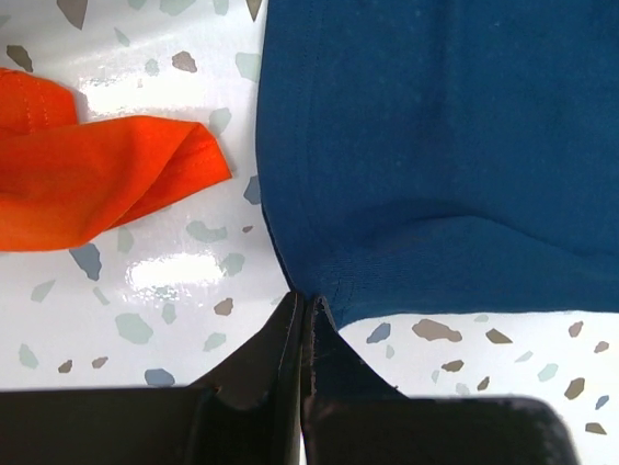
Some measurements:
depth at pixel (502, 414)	3.2 cm
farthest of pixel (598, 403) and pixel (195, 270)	Pixel (598, 403)
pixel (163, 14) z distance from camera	18.7 cm
